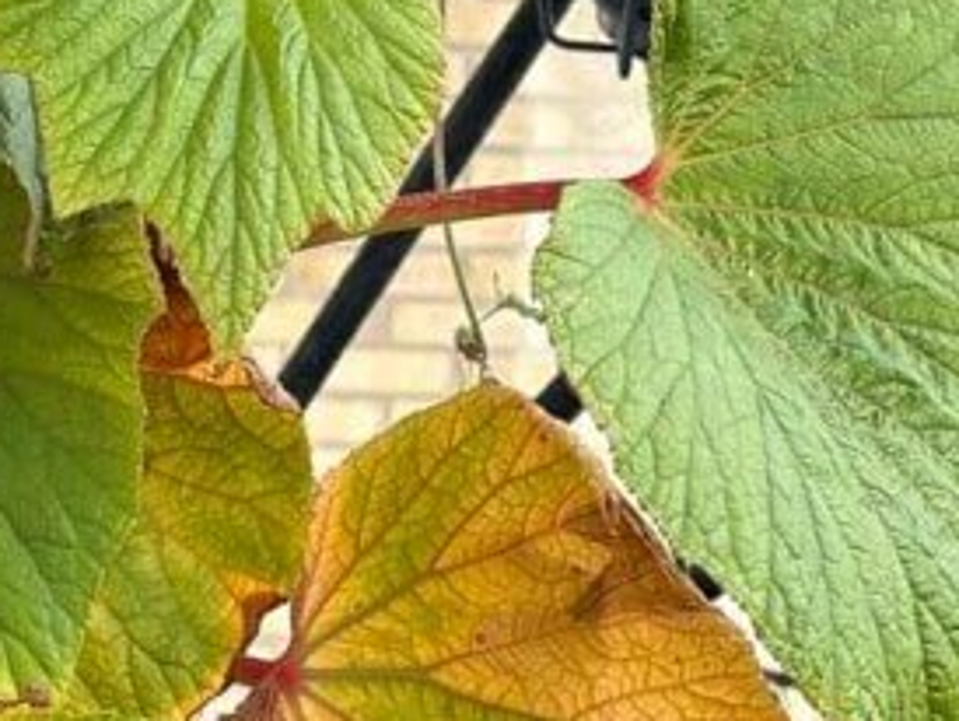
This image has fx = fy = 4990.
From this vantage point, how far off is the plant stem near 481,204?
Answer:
1.111m
